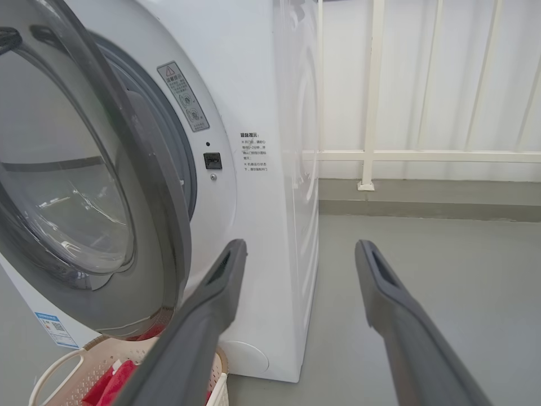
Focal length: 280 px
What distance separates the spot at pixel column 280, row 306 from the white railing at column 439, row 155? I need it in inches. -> 42.9in.
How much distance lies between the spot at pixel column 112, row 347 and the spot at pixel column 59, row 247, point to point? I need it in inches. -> 8.9in.
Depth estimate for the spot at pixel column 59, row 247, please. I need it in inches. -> 19.3in.
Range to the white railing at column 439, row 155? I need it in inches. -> 46.1in.
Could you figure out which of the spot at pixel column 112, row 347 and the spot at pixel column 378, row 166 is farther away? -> The spot at pixel column 378, row 166.
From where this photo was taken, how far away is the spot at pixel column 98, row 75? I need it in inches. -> 8.6in.
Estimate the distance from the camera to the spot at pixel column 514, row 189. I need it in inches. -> 45.6in.
